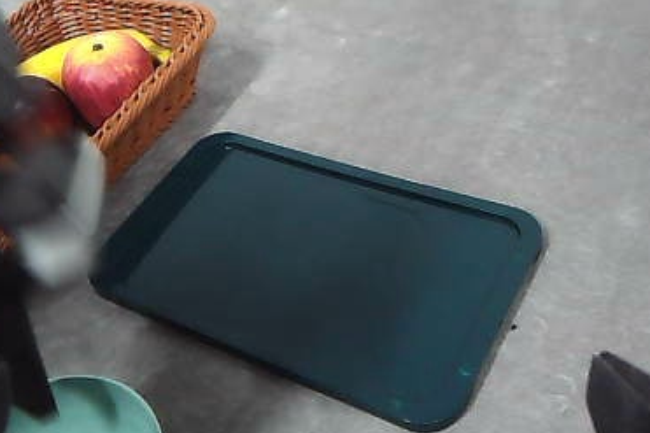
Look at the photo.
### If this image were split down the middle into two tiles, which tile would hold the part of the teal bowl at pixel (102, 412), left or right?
left

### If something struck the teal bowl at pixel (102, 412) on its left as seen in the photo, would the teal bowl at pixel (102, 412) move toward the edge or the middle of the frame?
the middle

